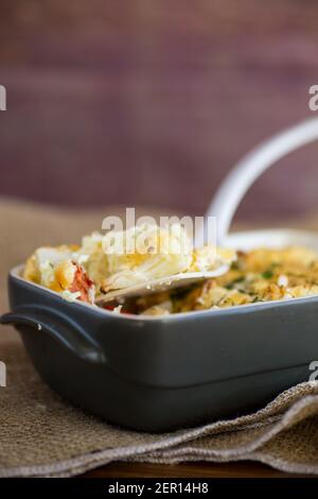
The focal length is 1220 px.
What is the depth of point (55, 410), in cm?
73.9
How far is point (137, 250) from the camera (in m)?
0.725
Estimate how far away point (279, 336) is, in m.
0.703
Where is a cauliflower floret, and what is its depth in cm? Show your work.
Pixel: (145, 255)
Edges: (108, 264), (190, 242)
Size in pixels = √((190 - 108)² + (264 - 242)²) = 85 px
Actual size ≈ 5.0 cm
Distance from the camera = focal length × actual size / size in pixels = 1220 × 5.0 / 85 = 71.8 cm
